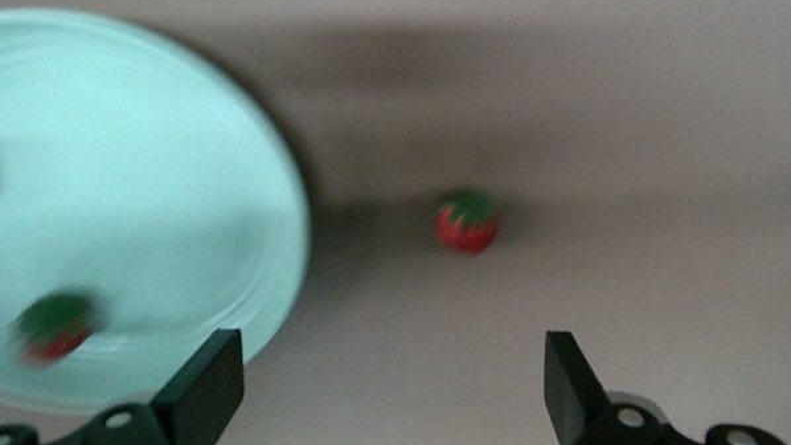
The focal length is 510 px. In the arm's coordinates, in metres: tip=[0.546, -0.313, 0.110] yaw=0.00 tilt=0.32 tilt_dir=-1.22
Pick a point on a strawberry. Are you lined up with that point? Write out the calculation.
Strawberry: at (468, 215)
Where the gripper would land: (382, 185)
Offset right in the image ≈ 0.043 m
Offset up in the image ≈ -0.012 m
Image right, in the arm's axes = (cos(yaw), sin(yaw)) = (cos(0.00), sin(0.00)) = (1.000, 0.000)
Image up, in the arm's axes = (-sin(yaw), cos(yaw)) = (0.000, 1.000)
Move = offset right × image right + offset up × image up = 0.043 × (1.000, 0.000) + (-0.012) × (0.000, 1.000) = (0.043, -0.012) m
New position = tip + move = (0.546, -0.313) + (0.043, -0.012) = (0.589, -0.325) m
Length of the move = √(0.043² + (-0.012)²) = 0.045 m
Lined up (within 0.02 m)? 0.045 ≥ 0.02, so no
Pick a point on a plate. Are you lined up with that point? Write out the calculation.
Plate: at (154, 195)
Where the gripper would land: (382, 185)
Offset right in the image ≈ -0.112 m
Offset up in the image ≈ 0.004 m
Image right, in the arm's axes = (cos(yaw), sin(yaw)) = (cos(0.00), sin(0.00)) = (1.000, 0.000)
Image up, in the arm's axes = (-sin(yaw), cos(yaw)) = (0.000, 1.000)
Move = offset right × image right + offset up × image up = -0.112 × (1.000, 0.000) + 0.004 × (0.000, 1.000) = (-0.112, 0.004) m
New position = tip + move = (0.546, -0.313) + (-0.112, 0.004) = (0.434, -0.309) m
Length of the move = √((-0.112)² + 0.004²) = 0.112 m
Lined up (within 0.02 m)? 0.112 ≥ 0.02, so no
